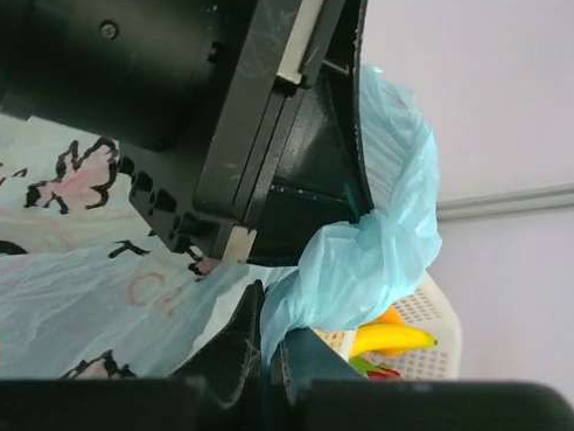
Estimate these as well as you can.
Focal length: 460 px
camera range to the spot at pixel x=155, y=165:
126 millimeters
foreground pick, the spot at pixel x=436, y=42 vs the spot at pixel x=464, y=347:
the spot at pixel x=436, y=42
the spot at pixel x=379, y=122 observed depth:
159 millimeters
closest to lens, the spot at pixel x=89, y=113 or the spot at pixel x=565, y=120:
the spot at pixel x=89, y=113
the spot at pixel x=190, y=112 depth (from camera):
109 millimeters
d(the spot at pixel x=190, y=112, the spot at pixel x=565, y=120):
615 millimeters
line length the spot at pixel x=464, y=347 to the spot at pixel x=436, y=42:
412 millimeters
